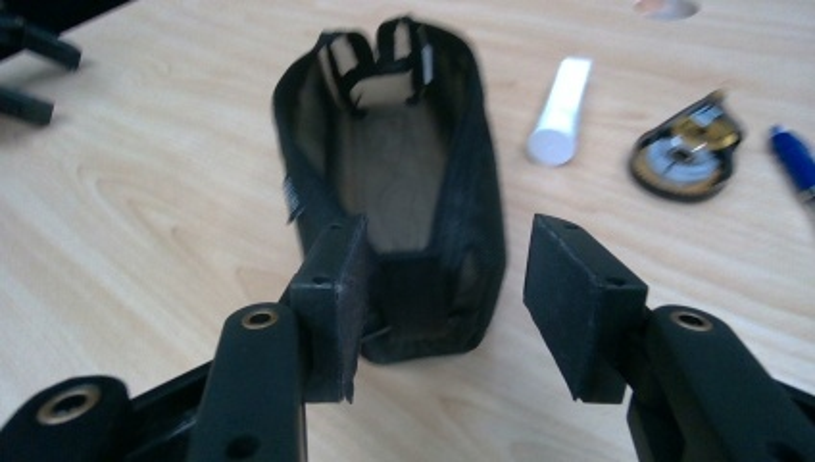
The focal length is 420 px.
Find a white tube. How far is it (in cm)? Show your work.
Pixel: (560, 110)
Opposite edges: (544, 104), (578, 115)
Size in pixels = √((578 − 544)² + (115 − 104)²) = 36 px
Physical size ≈ 2.2 cm
Depth = focal length × physical size / size in pixels = 420 × 2.2 / 36 = 25.7 cm
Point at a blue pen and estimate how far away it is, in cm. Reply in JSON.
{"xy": [792, 160], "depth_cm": 22.5}
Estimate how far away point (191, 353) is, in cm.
19.5
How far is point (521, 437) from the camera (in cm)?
15.9
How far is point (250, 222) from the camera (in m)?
0.25
